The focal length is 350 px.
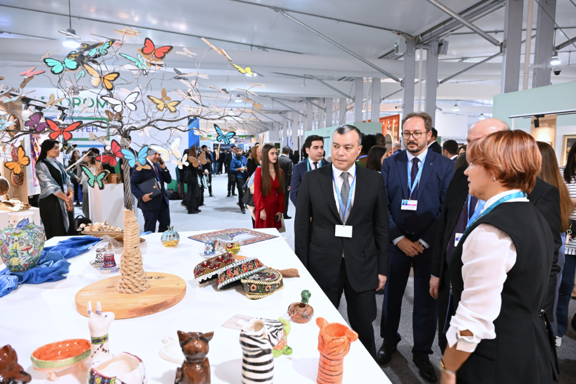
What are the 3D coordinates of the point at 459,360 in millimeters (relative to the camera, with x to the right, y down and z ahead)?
(514, 505, 1051)

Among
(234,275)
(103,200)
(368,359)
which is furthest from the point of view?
(103,200)

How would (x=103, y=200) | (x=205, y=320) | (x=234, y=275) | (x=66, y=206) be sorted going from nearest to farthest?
(x=205, y=320)
(x=234, y=275)
(x=66, y=206)
(x=103, y=200)

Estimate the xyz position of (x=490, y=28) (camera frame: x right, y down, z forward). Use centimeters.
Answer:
(387, -313, 670)

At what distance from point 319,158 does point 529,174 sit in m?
2.71

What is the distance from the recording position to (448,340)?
3.43ft

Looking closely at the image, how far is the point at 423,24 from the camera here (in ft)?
20.8

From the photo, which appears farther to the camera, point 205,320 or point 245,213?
point 245,213

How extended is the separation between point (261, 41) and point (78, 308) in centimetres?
801

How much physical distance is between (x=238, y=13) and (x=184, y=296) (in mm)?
6263

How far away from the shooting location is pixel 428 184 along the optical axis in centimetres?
225

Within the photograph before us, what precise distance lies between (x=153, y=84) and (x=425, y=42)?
289 inches

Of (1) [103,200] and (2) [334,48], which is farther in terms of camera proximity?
(2) [334,48]

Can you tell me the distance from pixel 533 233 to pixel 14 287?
6.71 feet

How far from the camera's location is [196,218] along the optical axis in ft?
22.8

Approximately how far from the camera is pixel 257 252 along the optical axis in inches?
85.2

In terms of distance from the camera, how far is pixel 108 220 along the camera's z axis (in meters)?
5.32

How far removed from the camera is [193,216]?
7.23 m

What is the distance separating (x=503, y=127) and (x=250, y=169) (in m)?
5.37

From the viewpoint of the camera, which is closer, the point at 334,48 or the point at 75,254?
the point at 75,254

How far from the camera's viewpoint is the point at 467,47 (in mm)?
8203

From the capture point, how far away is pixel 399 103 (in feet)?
57.3

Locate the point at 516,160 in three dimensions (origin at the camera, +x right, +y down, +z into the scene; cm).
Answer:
(66, -9, 101)
